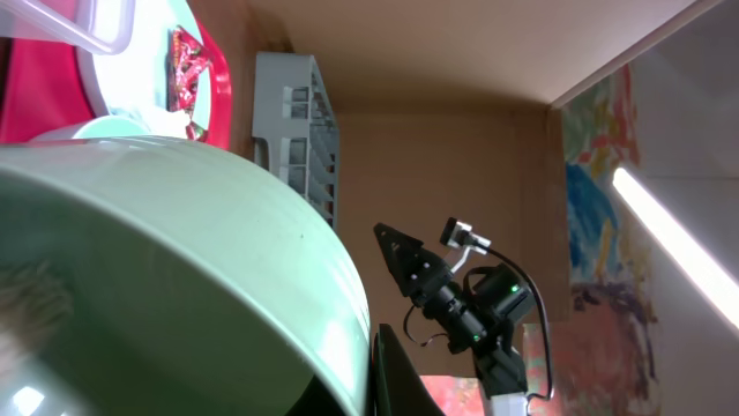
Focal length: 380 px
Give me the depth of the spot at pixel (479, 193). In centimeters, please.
The spot at pixel (479, 193) sits about 105 centimeters away.
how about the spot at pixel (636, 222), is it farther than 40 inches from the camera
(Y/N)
Y
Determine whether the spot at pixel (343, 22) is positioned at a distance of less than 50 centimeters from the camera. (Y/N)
N
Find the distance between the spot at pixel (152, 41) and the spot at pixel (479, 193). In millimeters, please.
It's about 872 millimeters.
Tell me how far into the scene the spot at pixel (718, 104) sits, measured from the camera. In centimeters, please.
Approximately 206 centimeters.
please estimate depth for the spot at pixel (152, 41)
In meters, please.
It's about 0.36 meters away.
